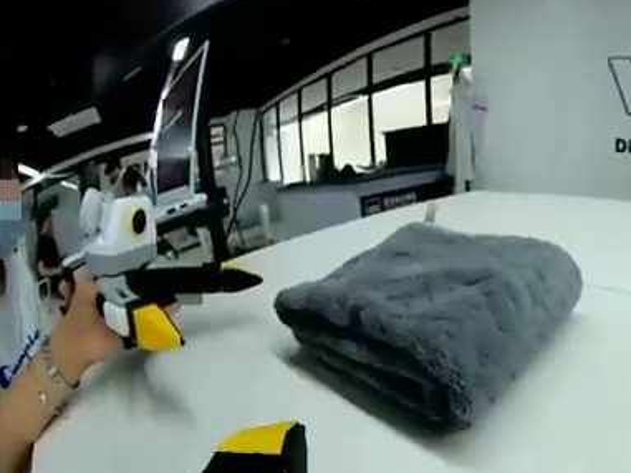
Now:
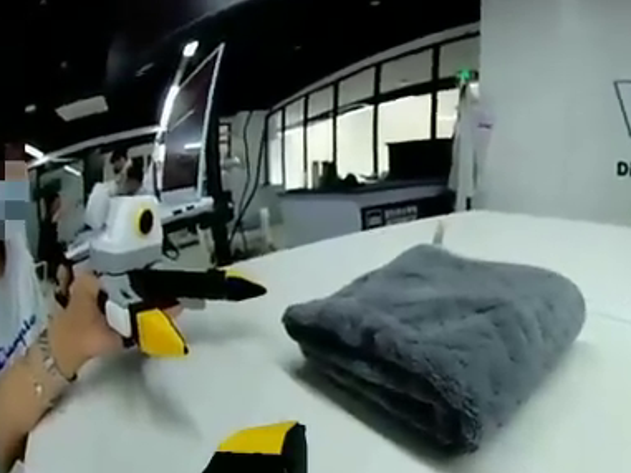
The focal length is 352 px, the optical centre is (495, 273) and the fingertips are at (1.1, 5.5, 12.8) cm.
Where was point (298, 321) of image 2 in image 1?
[289, 305]
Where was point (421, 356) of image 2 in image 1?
[405, 330]
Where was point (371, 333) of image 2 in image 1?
[357, 310]
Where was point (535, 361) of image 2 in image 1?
[527, 331]
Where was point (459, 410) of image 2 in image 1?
[447, 385]
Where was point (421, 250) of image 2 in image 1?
[412, 228]
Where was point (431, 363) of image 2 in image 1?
[416, 336]
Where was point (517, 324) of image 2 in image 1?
[505, 293]
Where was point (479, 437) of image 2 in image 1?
[470, 413]
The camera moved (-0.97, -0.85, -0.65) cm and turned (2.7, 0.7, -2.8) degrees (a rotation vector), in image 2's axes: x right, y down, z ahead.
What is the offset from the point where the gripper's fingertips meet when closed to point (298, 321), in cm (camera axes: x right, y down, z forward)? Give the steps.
Same point in image 1: (289, 305)
Lens distortion: too large to triangulate
Estimated depth ~ 22.1 cm
Right of the camera ~ -14.0 cm
Down from the camera ~ 3.4 cm
From the fingertips = (right, down, depth) - fingertips = (-14.0, 3.4, 22.1) - (1.1, 5.5, 12.8) = (-15.1, -2.1, 9.3) cm
Between the fingers? no
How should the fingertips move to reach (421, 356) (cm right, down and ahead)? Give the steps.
Same point in image 1: (405, 330)
Lens distortion: small
With the camera's turn undone = (405, 330) rotated by (-2.7, -0.7, 2.8) degrees = (396, 343)
Parallax in x = 396 - 421 = -25 px
Pixels from centre = 396 - 495 = -99 px
Depth = (focal length * move right - pixels from centre * move ahead) / parallax = (352 * (-0.97) - (-99) * (-0.65)) / (-25) = (-341.44 - 64.35) / (-25) = -405.79 / (-25) = 16.2 cm
Right of the camera = (x - centre x) * depth / focal length = (421 - 495) * 16.2 / 352 = -3.4 cm
Down from the camera = (y - centre y) * depth / focal length = (356 - 273) * 16.2 / 352 = 3.8 cm
From the fingertips = (right, down, depth) - fingertips = (-3.4, 3.8, 16.2) - (1.1, 5.5, 12.8) = (-4.5, -1.7, 3.4) cm
Between the fingers? no
